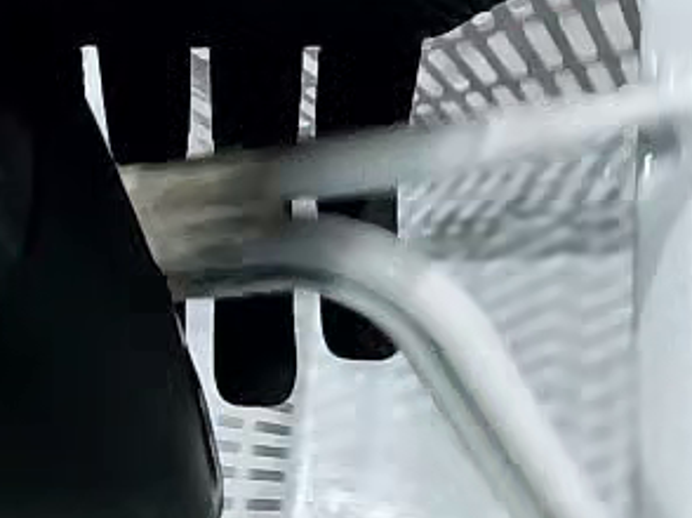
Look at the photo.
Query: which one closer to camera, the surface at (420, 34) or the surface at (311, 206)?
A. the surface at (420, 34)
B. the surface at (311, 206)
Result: A
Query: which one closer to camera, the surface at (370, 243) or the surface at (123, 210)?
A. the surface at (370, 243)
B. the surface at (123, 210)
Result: B
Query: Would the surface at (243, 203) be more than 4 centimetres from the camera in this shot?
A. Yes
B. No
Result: A
